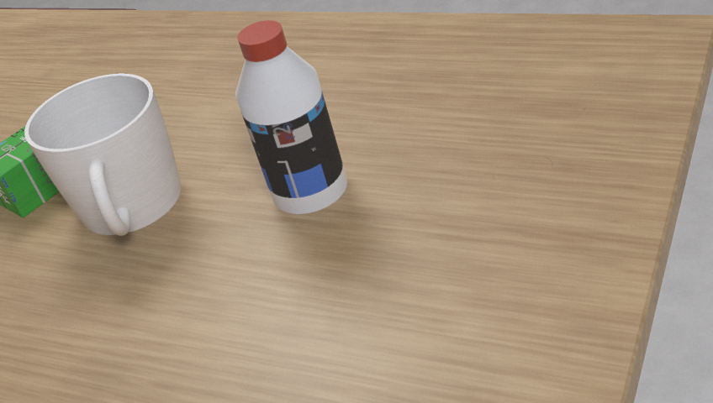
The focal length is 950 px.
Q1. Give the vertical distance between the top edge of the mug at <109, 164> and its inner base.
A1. 8.2cm.

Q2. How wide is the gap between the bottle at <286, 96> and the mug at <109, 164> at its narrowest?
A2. 6.9cm.

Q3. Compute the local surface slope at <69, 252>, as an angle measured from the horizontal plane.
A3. 0 deg.

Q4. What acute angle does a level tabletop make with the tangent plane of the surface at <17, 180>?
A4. 90 deg.

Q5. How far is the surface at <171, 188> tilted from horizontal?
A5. 82 deg.

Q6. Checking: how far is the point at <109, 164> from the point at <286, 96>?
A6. 13.9cm.

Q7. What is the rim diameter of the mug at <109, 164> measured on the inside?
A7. 9.0cm.

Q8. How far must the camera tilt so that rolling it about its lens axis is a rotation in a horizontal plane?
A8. 52 deg.

